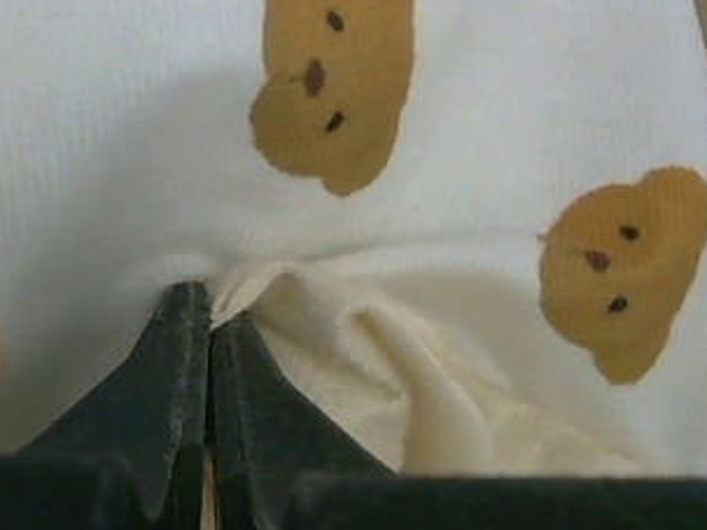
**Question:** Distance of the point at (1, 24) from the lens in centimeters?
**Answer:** 10.8 cm

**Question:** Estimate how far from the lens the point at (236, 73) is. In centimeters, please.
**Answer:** 12.6 cm

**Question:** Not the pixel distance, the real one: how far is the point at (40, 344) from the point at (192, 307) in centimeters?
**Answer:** 2.2 cm

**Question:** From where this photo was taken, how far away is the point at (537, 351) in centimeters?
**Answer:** 16.0 cm

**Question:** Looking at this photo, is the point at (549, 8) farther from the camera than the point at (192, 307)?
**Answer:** yes

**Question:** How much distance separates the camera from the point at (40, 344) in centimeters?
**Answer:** 11.7 cm

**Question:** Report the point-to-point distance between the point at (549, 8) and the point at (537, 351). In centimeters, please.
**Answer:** 5.9 cm

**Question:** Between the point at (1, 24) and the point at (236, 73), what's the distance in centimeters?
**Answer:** 3.3 cm

